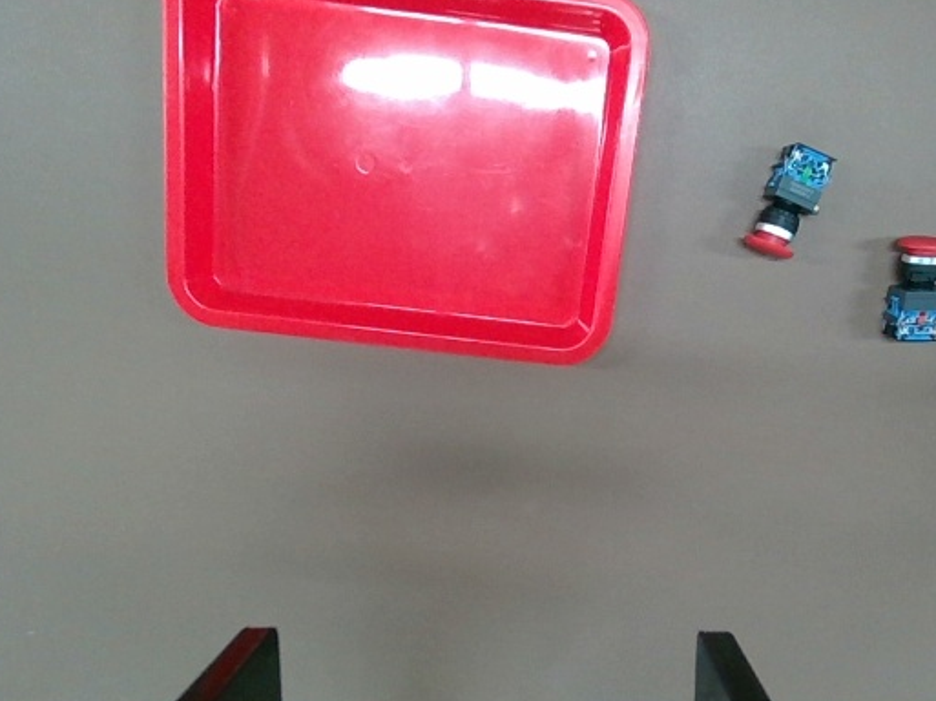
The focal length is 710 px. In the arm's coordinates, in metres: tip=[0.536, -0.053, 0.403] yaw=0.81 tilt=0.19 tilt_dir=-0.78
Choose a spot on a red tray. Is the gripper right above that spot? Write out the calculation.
Red tray: at (402, 137)
Where the gripper would land: (523, 313)
Gap right in the image: about -0.088 m
Gap up in the image: about 0.133 m
Image right, in the arm's axes = (cos(yaw), sin(yaw)) = (cos(0.81), sin(0.81)) = (0.689, 0.724)
Image up, in the arm's axes = (-sin(yaw), cos(yaw)) = (-0.724, 0.689)
Move = gap right * image right + gap up * image up = -0.088 * (0.689, 0.724) + 0.133 * (-0.724, 0.689) = (-0.157, 0.028) m
Goal = tip + move = (0.536, -0.053) + (-0.157, 0.028) = (0.379, -0.025) m
Distance to move = sqrt((-0.157)^2 + 0.028^2) = 0.159 m
Lined up (within 0.02 m)? 0.159 >= 0.02, so no
